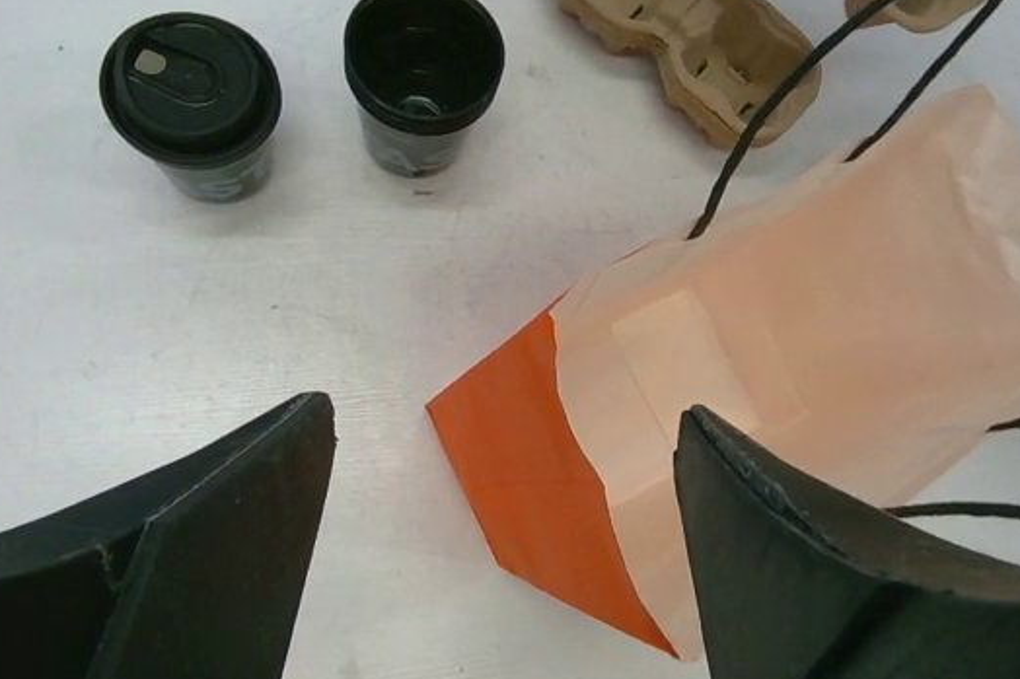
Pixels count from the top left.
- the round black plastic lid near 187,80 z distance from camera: 39 cm
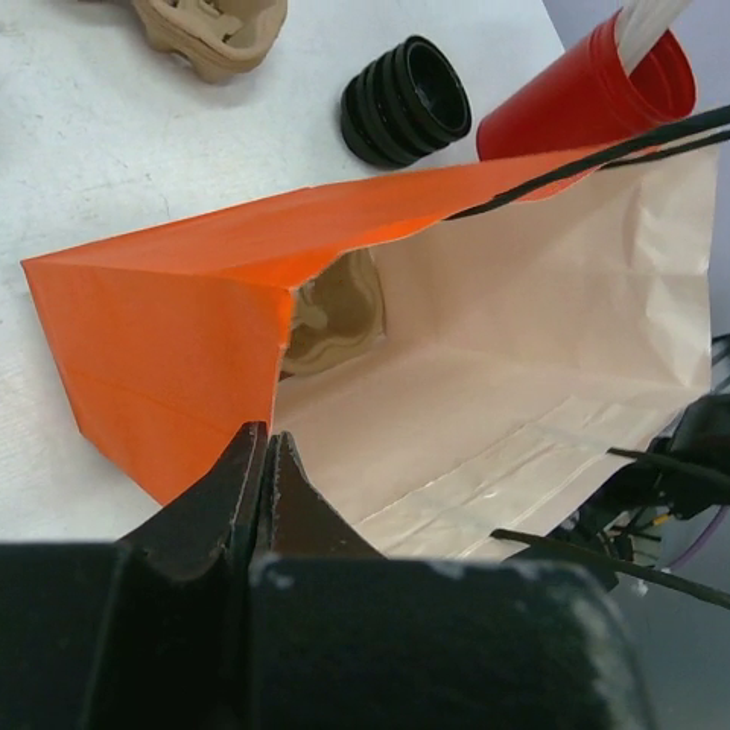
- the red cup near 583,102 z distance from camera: 49 cm
